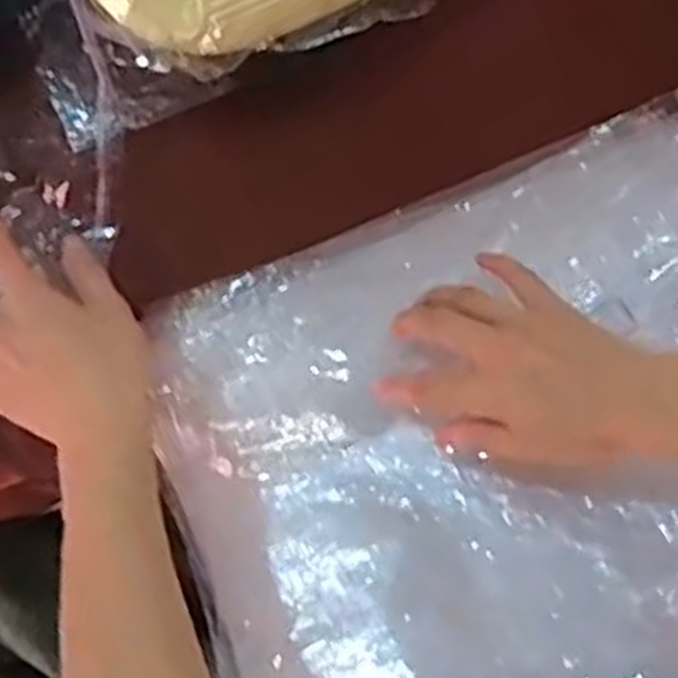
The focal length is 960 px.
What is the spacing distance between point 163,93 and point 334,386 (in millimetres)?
222

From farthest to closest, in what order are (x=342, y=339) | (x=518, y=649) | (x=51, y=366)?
1. (x=342, y=339)
2. (x=518, y=649)
3. (x=51, y=366)

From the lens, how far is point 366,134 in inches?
24.35

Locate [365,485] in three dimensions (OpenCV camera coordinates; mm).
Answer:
(16, 87, 567)

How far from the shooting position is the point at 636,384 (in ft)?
1.537

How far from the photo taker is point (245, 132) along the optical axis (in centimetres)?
62.4

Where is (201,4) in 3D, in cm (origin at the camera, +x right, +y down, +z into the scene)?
(-7.6, -18.7, 54.8)

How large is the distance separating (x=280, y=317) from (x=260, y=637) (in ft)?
0.605

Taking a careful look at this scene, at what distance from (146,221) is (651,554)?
1.202ft

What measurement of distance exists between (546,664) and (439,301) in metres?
0.208

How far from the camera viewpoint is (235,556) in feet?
1.843

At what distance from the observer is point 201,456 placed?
0.573 m

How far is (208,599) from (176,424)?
0.339 feet

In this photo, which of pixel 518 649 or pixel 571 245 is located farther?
pixel 571 245

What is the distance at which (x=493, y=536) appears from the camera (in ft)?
1.797

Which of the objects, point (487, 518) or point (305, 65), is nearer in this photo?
point (487, 518)

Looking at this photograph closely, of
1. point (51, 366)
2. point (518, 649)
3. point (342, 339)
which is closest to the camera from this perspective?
point (51, 366)

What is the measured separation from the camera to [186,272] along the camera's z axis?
2.041 feet

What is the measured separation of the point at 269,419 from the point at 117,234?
15.6 centimetres

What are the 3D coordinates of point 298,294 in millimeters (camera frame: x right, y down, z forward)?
(-24, -26, 581)

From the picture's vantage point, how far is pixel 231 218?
2.057ft

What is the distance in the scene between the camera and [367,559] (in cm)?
55.4

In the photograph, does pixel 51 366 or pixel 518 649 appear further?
pixel 518 649
